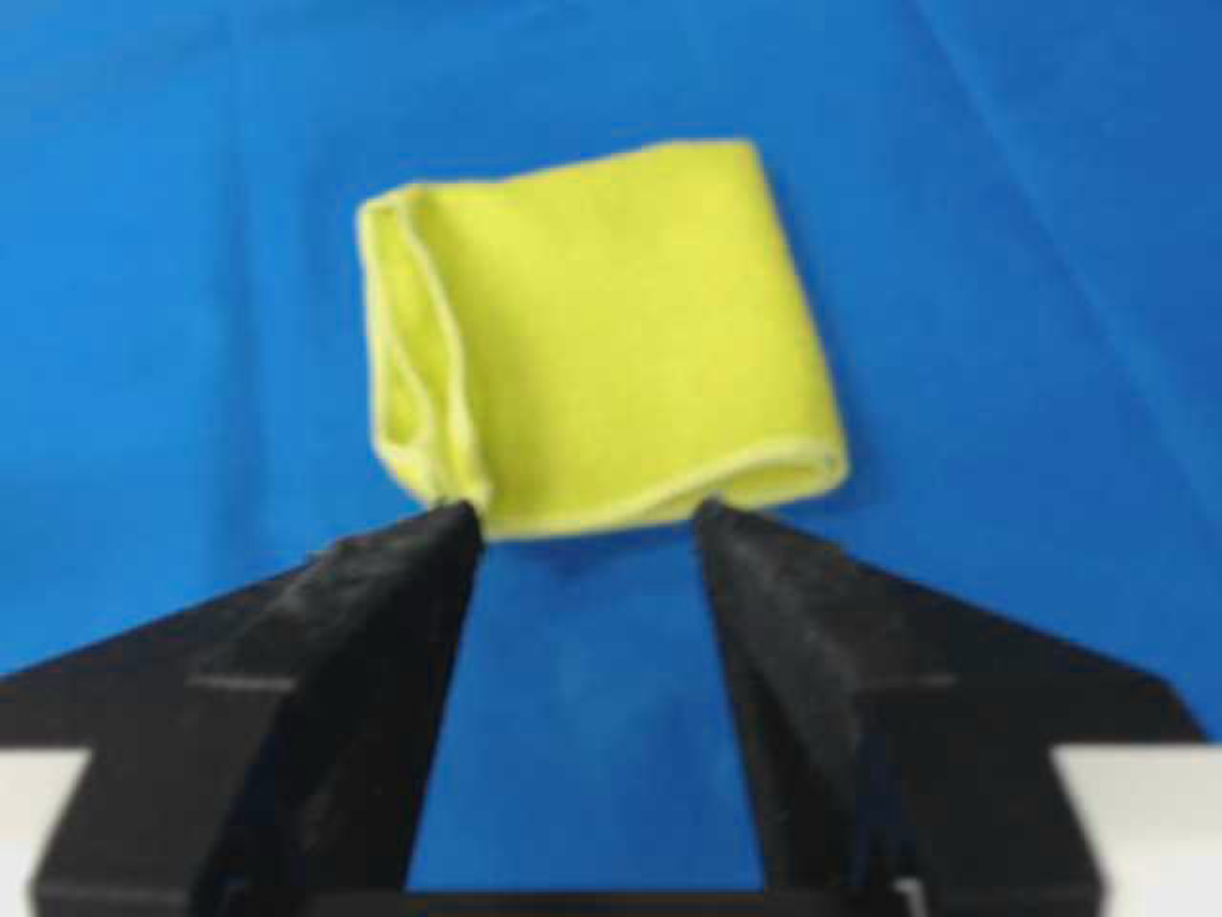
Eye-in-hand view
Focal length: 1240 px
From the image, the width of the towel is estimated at 145 mm.
